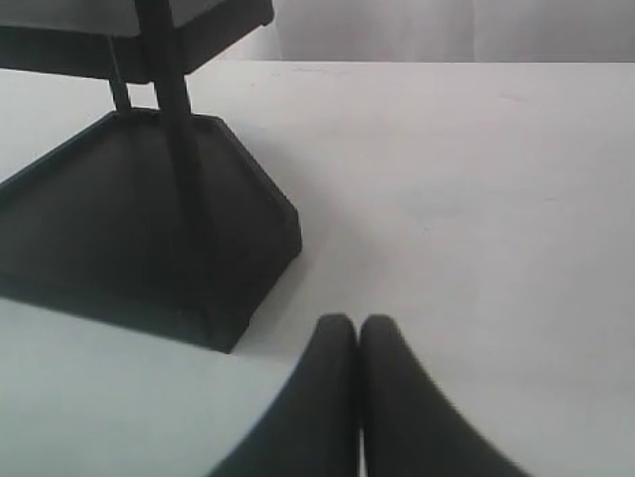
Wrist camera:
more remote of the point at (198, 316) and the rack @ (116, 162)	rack @ (116, 162)
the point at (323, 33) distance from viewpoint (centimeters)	79
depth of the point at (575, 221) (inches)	18
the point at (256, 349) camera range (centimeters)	37
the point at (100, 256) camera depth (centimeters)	44
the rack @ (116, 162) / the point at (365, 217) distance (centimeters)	22
